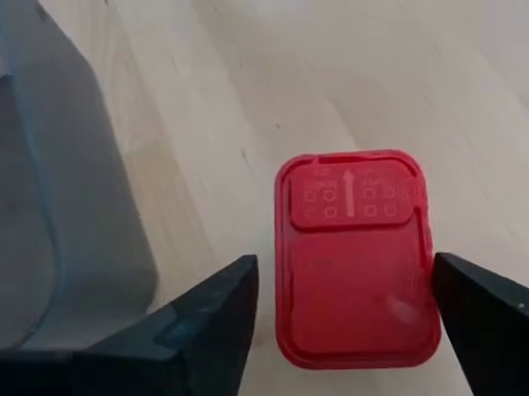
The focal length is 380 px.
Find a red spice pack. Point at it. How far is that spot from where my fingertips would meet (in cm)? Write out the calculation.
Where the fingertips would meet: pixel (348, 269), depth ~ 10.9 cm
Red spice pack: pixel (356, 259), depth ~ 11.2 cm
Forward = object depth - fingertip depth = 11.2 - 10.9 = 0.3 cm
Right of the fingertips ~ 0.3 cm
Down from the fingertips ~ -0.2 cm
Straight-line distance = sqrt(forward**2 + right**2 + down**2) = sqrt(0.3**2 + 0.3**2 + (-0.2)**2) = 0.5 cm
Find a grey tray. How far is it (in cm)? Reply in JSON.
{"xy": [13, 208], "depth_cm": 21.6}
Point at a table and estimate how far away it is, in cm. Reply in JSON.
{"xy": [521, 137], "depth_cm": 20.2}
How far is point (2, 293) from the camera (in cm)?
20.2
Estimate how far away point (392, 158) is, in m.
0.119
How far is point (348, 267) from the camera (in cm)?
11.2
